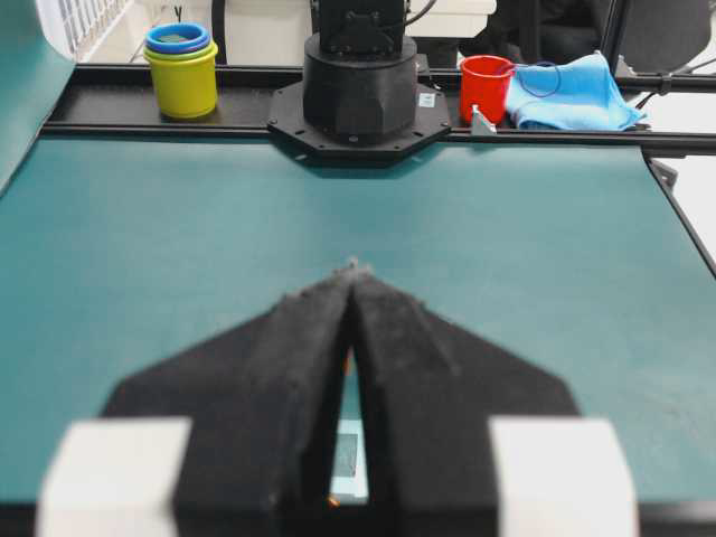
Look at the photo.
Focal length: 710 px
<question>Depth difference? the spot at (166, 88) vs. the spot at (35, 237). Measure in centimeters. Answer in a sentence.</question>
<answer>The spot at (166, 88) is 13.6 centimetres farther back.</answer>
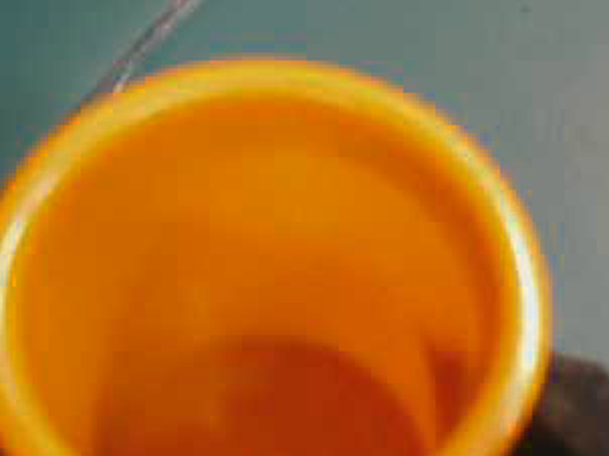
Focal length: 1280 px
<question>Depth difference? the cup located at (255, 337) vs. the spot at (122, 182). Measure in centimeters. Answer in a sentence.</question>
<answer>The cup located at (255, 337) is 2.6 centimetres farther back.</answer>
